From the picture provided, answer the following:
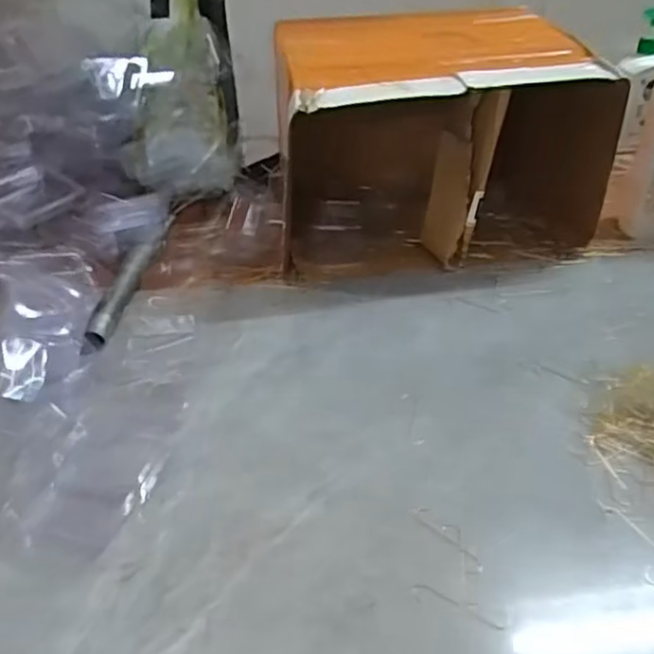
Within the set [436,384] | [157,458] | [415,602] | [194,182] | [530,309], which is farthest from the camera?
[194,182]

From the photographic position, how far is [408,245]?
0.80 metres

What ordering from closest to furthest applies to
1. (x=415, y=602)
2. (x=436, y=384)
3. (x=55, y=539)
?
(x=415, y=602) → (x=55, y=539) → (x=436, y=384)

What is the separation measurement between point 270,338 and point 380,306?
12.7 cm

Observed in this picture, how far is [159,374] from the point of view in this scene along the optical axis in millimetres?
599

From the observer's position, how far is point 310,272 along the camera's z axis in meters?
0.75

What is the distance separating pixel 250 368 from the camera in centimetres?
60.1

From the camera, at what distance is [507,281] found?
73.2 cm

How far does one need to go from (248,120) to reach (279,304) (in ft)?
1.25

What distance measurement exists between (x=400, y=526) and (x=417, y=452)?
70mm

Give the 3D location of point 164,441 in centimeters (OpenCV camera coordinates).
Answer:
(-13.5, 9.5, 53.7)

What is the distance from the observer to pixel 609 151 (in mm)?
715

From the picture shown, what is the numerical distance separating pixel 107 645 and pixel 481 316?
45.3cm

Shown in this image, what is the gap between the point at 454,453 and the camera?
509 millimetres

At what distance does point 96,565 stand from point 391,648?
8.26 inches

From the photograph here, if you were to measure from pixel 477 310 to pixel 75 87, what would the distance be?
0.56 metres

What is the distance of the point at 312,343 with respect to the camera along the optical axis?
631 mm

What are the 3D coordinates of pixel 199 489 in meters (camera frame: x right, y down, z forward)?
(-0.098, 0.125, 0.496)

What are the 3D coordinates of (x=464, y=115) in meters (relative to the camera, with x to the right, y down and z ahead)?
(0.137, -0.210, 0.670)

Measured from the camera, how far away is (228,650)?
390 millimetres

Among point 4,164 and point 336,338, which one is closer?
point 336,338

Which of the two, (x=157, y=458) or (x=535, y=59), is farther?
(x=535, y=59)

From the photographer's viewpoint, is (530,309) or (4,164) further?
(4,164)
